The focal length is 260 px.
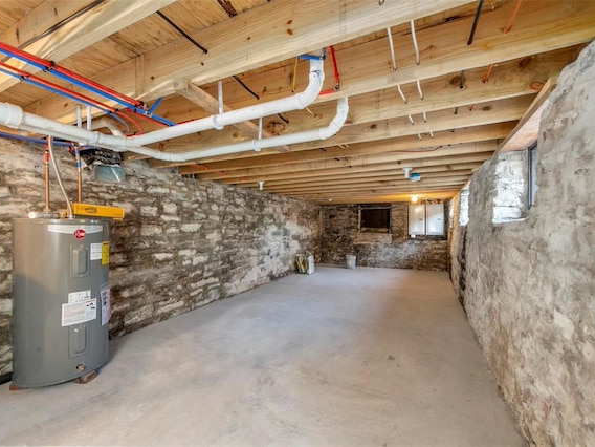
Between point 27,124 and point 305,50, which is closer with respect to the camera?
point 305,50

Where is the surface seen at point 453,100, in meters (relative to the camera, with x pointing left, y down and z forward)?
(-0.92, -0.72, 1.53)

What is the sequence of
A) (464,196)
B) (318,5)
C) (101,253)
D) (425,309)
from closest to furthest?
1. (318,5)
2. (101,253)
3. (425,309)
4. (464,196)

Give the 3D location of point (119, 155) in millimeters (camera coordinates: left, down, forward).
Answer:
(1799, -685, 2703)

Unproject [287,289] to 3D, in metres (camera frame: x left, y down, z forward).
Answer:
(0.18, 1.22, 4.90)

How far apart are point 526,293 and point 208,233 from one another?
3.65 meters

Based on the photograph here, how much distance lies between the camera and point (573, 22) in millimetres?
1005

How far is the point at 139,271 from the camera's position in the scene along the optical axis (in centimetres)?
304

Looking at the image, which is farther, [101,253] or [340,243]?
[340,243]

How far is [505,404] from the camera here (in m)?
1.72

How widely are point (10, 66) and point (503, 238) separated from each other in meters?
3.11

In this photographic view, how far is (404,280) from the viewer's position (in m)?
5.76

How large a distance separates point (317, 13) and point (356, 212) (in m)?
7.21

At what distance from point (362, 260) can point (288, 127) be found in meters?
6.39

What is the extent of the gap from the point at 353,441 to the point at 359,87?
75.9 inches

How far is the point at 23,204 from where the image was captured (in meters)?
2.19

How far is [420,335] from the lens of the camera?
2846 mm

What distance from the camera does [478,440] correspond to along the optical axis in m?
1.45

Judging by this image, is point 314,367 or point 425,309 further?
point 425,309

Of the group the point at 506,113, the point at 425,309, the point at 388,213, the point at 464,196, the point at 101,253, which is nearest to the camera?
the point at 506,113

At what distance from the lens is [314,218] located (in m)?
7.80

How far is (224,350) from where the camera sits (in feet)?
8.23

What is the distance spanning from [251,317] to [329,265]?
454 centimetres
